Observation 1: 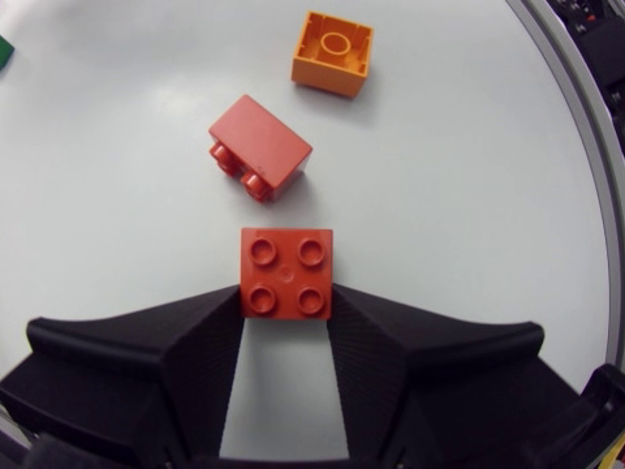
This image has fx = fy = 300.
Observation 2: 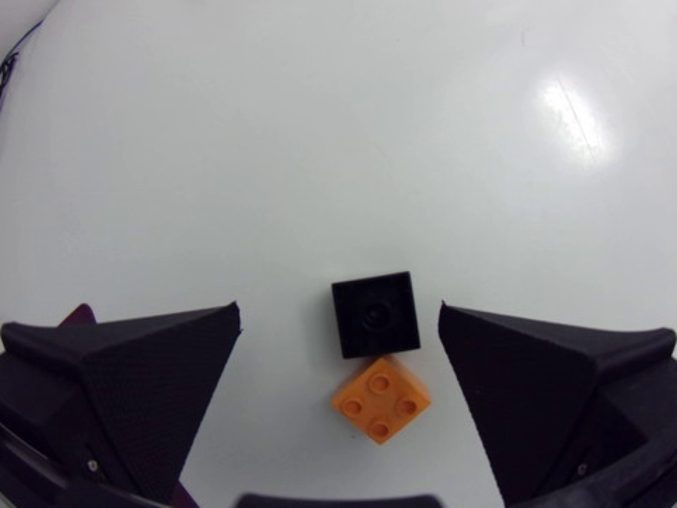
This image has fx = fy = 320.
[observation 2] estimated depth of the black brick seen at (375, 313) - 12.4 cm
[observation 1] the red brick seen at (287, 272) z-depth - 10.1 cm
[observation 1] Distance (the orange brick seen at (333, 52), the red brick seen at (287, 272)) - 9.3 cm
